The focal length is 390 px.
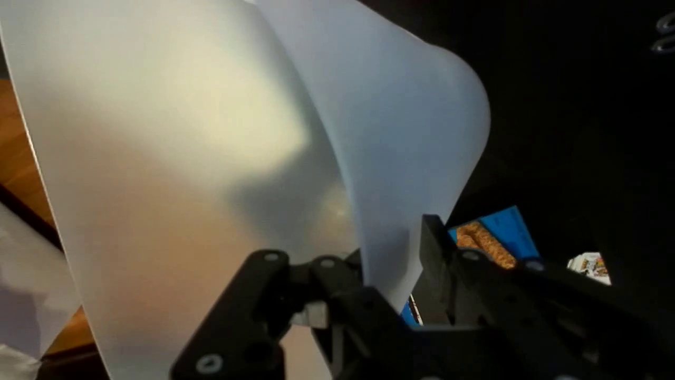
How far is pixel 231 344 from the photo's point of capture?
8.8cm

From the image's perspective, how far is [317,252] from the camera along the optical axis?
9.41 inches

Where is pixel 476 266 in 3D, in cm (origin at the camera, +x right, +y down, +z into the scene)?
(4.3, 2.3, 12.0)

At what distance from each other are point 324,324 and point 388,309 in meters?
0.033

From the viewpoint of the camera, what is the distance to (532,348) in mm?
79

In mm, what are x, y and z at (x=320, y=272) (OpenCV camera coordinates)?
(-6, 25, 118)

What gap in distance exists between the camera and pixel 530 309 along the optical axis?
9.4 cm

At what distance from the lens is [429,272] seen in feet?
0.486

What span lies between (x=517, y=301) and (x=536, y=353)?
0.021 metres

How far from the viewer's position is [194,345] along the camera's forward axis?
88 mm

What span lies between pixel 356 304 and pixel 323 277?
16 mm

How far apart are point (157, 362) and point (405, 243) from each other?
0.608 ft

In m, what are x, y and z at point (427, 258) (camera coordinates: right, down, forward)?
(0.034, 0.026, 0.151)

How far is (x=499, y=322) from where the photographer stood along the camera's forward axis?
3.50 inches

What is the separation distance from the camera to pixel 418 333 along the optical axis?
0.088 meters

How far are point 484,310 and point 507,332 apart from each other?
11mm

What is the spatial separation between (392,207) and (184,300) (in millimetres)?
172

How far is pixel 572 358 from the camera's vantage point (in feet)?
0.250
